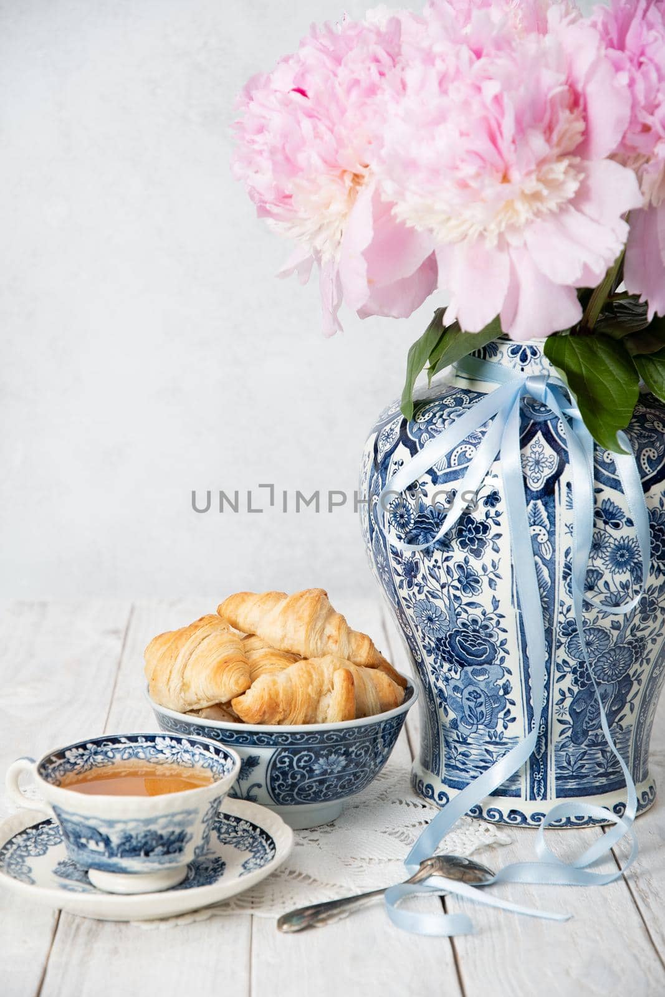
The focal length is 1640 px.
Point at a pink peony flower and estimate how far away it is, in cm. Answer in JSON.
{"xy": [335, 169], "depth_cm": 80.5}
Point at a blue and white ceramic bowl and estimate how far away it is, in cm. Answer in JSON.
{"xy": [301, 759], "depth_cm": 86.3}
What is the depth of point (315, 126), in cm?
80.3
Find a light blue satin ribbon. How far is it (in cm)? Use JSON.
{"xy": [535, 628], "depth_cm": 85.9}
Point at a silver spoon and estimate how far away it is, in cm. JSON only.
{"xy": [361, 900], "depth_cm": 80.9}
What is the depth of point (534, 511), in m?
0.85
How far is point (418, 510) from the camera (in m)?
0.88
